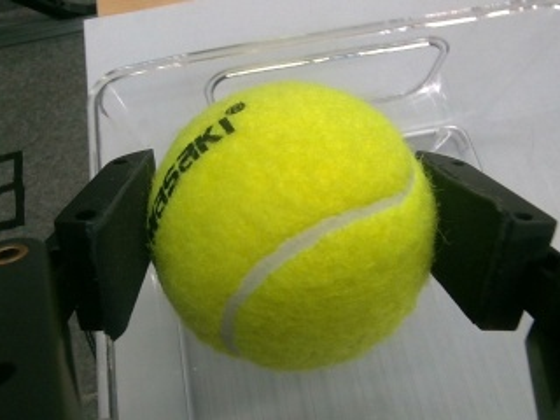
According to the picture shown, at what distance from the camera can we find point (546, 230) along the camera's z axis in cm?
7.6

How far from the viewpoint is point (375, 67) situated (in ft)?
0.644

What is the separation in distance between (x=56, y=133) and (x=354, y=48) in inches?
40.73

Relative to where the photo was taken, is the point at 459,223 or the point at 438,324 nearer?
the point at 459,223

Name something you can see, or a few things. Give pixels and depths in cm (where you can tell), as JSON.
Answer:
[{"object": "yellow tennis ball", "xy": [291, 224], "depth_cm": 7.2}, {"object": "clear plastic tray", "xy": [343, 48]}]

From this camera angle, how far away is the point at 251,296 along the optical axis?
0.247 ft

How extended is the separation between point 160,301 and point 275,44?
4.25 inches

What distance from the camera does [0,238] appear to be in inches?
33.75

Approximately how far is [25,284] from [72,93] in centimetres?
111.6

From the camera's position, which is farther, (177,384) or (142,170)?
(177,384)

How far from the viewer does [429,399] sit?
14.5cm

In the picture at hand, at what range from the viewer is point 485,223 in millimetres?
82

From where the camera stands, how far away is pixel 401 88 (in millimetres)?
191

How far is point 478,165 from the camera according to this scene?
17.8 centimetres

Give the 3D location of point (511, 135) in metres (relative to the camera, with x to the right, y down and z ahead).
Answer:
(0.109, -0.035, 0.185)

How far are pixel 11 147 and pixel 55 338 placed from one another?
1.119 metres

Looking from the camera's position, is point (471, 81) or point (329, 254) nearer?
point (329, 254)

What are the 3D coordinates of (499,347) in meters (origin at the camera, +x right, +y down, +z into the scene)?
(0.085, 0.054, 0.152)
